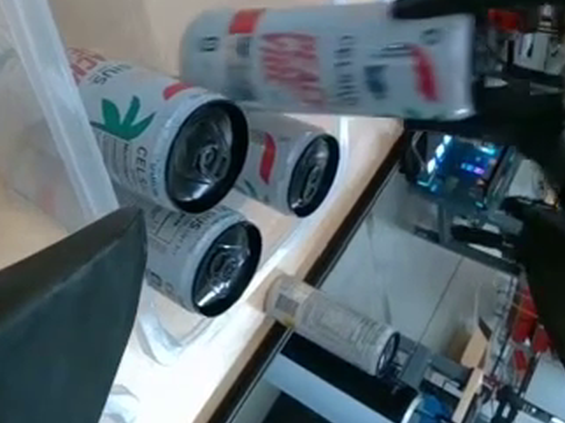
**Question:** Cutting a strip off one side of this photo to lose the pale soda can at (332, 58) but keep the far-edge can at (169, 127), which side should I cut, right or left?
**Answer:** right

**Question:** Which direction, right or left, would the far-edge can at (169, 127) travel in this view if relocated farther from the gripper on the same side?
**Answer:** left

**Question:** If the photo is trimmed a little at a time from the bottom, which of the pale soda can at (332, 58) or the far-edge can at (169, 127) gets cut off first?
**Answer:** the far-edge can

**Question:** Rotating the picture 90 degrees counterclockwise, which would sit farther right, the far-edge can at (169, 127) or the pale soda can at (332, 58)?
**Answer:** the far-edge can

